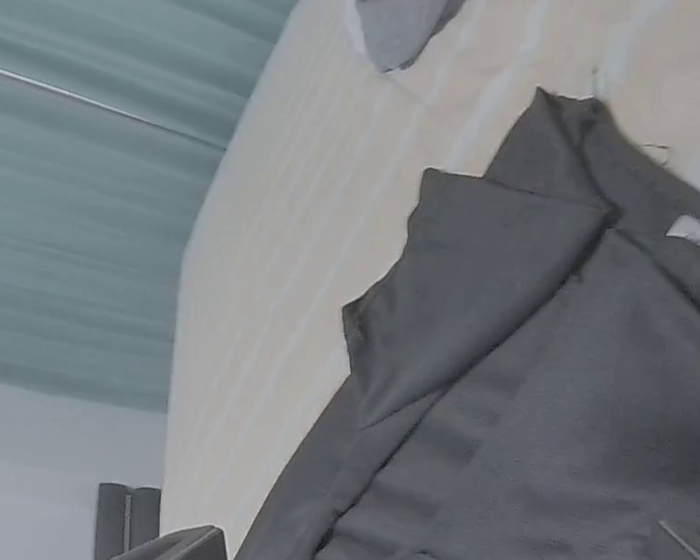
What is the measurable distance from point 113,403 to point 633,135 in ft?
9.55

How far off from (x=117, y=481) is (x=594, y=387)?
2.70m

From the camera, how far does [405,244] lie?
31.5 centimetres

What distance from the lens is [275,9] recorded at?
143.8 centimetres

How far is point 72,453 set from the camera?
2212 millimetres

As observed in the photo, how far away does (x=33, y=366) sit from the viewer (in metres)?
2.23

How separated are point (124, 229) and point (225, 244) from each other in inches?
44.79

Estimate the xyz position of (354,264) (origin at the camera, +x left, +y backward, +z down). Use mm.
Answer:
(-4, -376, -12)

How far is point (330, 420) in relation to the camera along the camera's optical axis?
33.5 cm

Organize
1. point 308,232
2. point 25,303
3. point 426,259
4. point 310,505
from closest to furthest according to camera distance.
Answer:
point 426,259
point 310,505
point 308,232
point 25,303

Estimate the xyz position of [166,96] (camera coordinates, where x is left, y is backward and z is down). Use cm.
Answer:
(65.4, -156.2, -63.9)

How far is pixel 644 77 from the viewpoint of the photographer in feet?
0.57

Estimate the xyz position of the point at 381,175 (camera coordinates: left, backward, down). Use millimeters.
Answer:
(-24, -378, -85)

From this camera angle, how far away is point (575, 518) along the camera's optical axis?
0.14m

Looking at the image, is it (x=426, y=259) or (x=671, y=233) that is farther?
(x=426, y=259)

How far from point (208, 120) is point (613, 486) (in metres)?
1.75

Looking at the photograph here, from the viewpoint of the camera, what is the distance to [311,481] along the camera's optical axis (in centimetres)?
33.6

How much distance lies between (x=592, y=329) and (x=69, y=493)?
2.65 metres

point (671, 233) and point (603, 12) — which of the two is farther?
point (603, 12)

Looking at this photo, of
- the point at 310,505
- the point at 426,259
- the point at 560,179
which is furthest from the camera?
the point at 310,505

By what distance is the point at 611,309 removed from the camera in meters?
0.16

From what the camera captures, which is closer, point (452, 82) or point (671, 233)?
point (671, 233)

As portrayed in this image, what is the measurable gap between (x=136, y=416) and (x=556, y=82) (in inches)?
113.58
